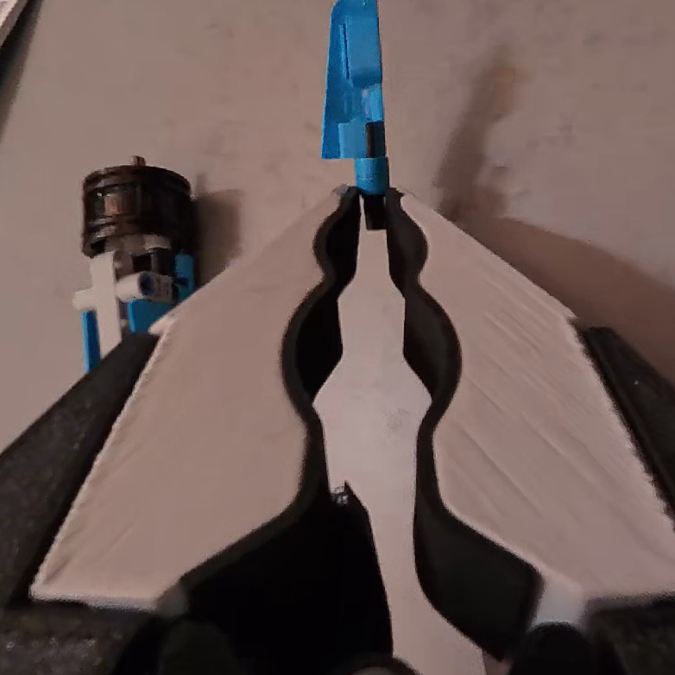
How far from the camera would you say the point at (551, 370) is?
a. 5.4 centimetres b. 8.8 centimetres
b
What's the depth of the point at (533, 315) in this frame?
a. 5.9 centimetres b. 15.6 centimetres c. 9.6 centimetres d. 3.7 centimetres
c
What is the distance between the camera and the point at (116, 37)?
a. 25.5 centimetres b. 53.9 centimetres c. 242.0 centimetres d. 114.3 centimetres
a
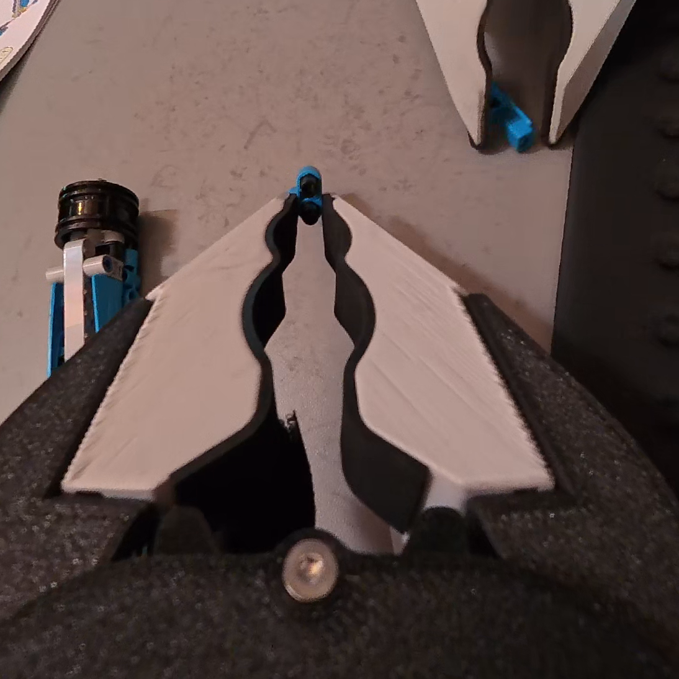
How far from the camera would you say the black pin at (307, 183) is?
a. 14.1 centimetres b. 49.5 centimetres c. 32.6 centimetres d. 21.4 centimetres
a
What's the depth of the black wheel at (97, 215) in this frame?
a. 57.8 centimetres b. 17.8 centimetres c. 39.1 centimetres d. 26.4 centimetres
b
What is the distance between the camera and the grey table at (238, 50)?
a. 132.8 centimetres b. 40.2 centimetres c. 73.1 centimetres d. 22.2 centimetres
d
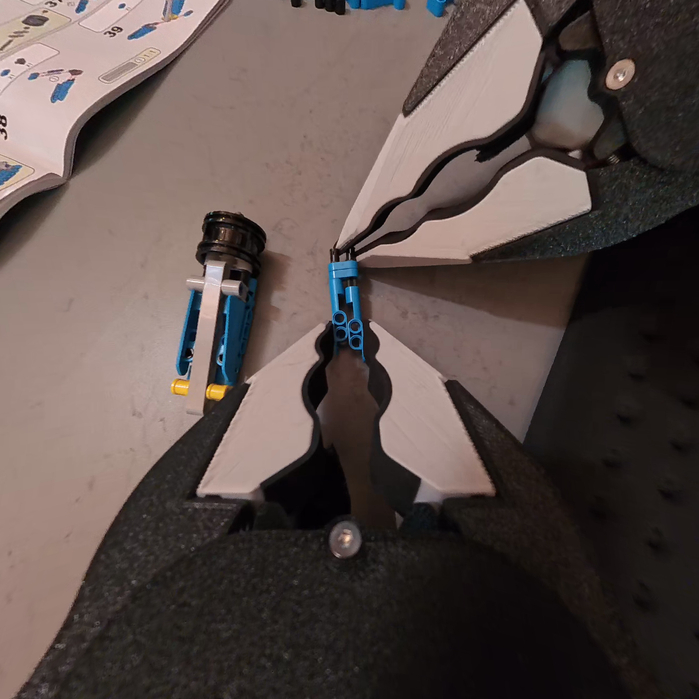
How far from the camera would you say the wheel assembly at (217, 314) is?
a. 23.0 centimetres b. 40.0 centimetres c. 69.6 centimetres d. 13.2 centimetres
d
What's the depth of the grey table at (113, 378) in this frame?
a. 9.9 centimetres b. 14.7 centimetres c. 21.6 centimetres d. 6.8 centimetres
b
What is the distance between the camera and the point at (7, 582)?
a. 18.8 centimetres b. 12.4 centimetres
b
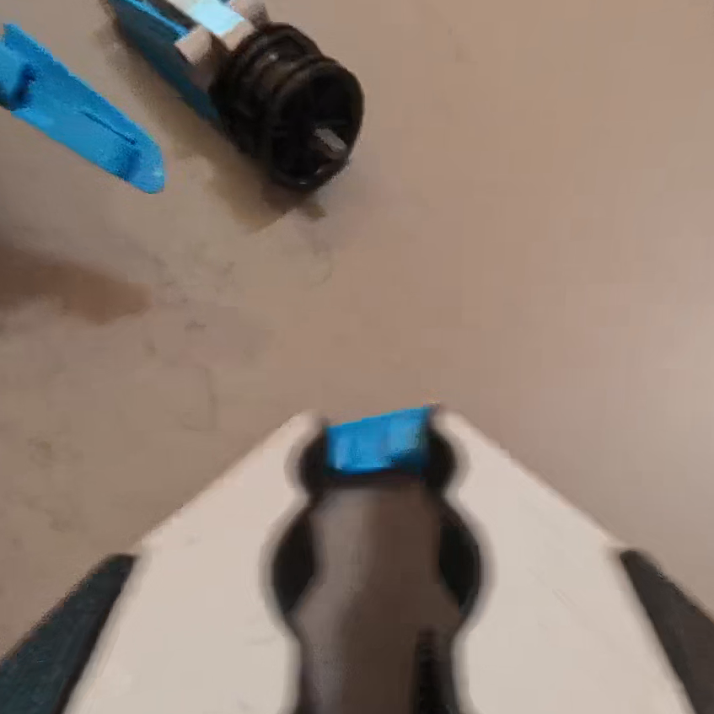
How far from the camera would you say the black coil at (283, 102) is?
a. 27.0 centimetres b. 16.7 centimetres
b
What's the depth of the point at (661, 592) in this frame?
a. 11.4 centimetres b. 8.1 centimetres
b
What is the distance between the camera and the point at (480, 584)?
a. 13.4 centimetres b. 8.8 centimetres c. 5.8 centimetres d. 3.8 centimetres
b
